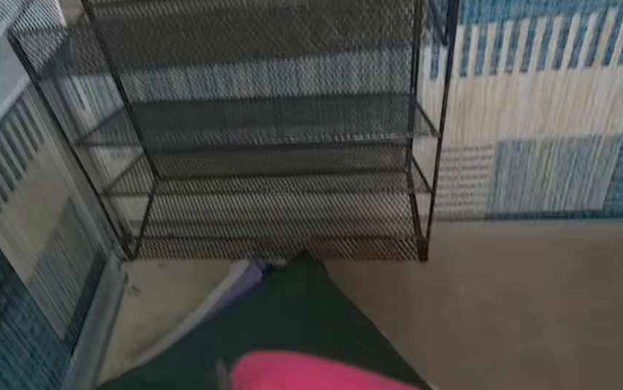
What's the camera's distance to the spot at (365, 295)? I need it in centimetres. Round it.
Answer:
roughly 61 centimetres
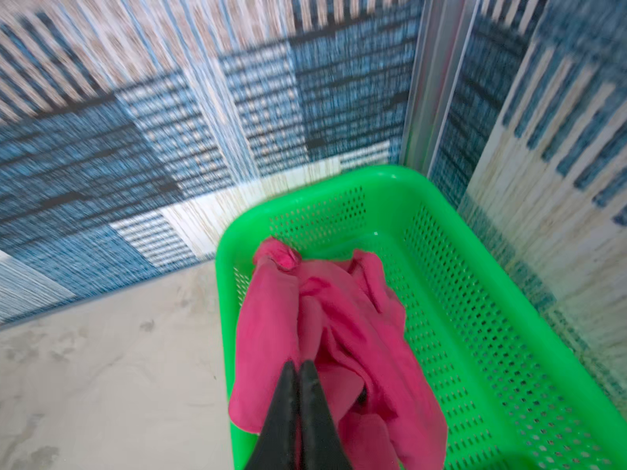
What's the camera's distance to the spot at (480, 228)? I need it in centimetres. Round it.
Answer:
roughly 31 centimetres
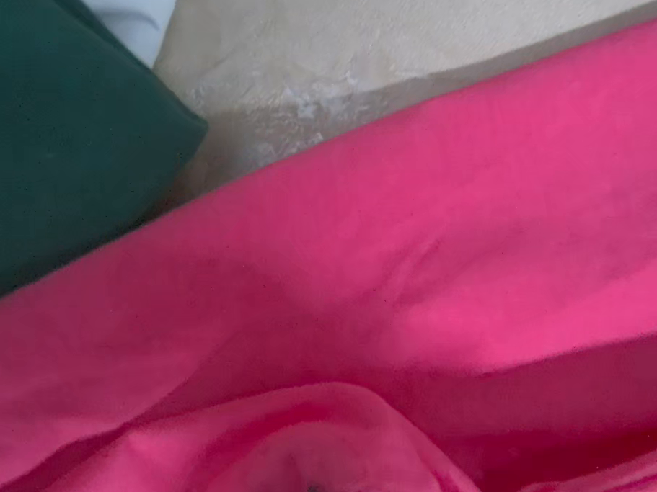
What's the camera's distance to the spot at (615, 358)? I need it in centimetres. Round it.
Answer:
roughly 15 centimetres
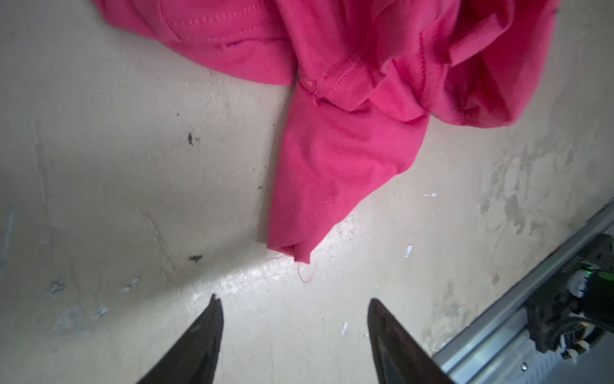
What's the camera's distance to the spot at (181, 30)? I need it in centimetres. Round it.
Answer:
roughly 10 centimetres
